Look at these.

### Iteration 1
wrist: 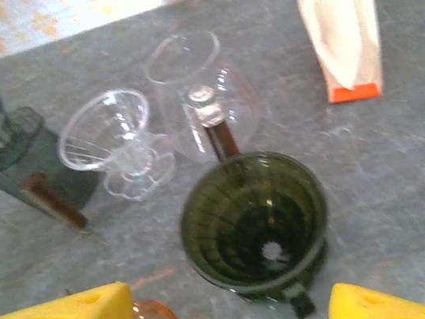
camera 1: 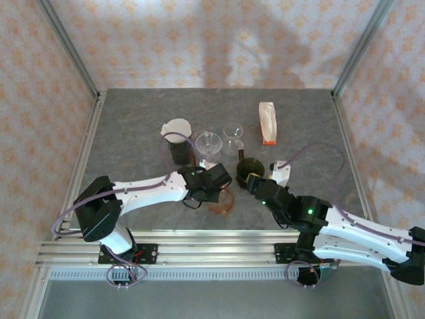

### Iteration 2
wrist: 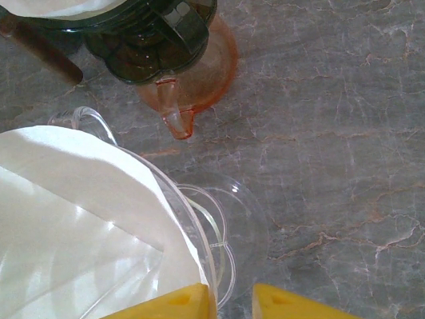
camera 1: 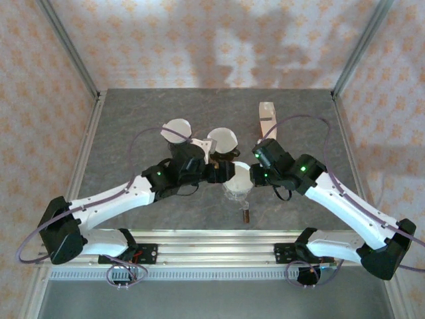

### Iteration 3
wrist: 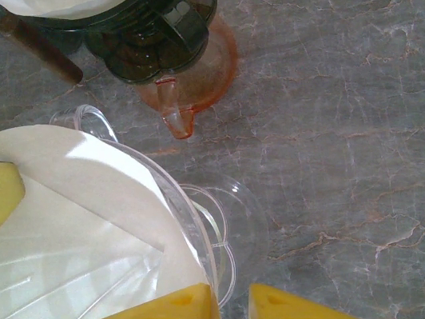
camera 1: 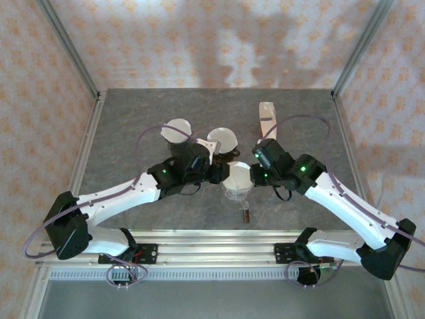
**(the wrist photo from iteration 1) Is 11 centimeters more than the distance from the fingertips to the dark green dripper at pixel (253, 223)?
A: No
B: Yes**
A: No

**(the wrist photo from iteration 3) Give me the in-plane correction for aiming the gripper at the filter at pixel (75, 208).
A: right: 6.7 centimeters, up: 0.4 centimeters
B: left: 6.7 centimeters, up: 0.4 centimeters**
B: left: 6.7 centimeters, up: 0.4 centimeters

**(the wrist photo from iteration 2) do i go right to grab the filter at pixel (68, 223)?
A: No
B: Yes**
A: No

